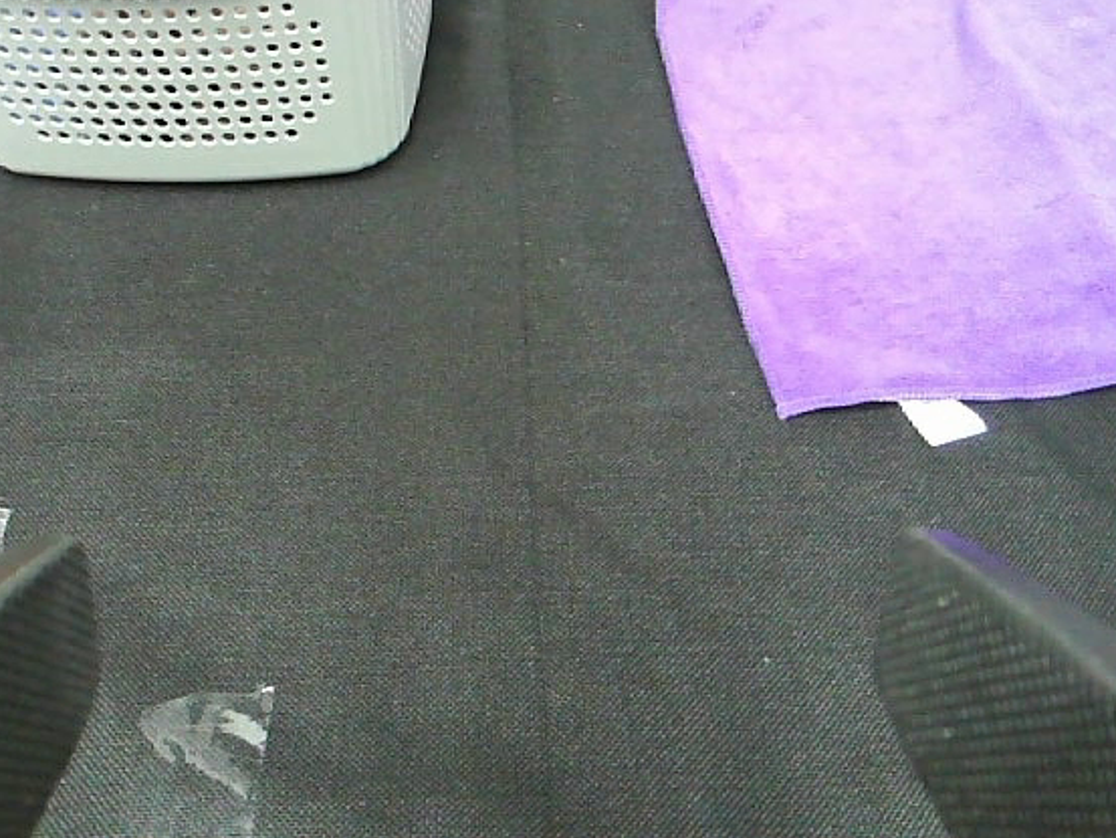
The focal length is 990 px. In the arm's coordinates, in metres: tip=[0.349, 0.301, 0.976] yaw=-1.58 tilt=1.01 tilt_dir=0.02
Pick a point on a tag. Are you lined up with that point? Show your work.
Tag: at (947, 423)
Going straight down, the gripper lands: below the image
Error right in the image ≈ 0.170 m
Error up in the image ≈ 0.157 m
Image right, in the arm's axes = (cos(yaw), sin(yaw)) = (cos(-1.58), sin(-1.58)) = (-0.009, -1.000)
Image up, in the arm's axes = (-sin(yaw), cos(yaw)) = (1.000, -0.009)
Move = error right · image right + error up · image up = 0.170 · (-0.009, -1.000) + 0.157 · (1.000, -0.009) = (0.155, -0.171) m
Target = tip + move = (0.349, 0.301) + (0.155, -0.171) = (0.504, 0.130) m
Distance to move = √(0.155² + (-0.171)²) = 0.231 m
Lined up (within 0.02 m)? 0.231 ≥ 0.02, so no
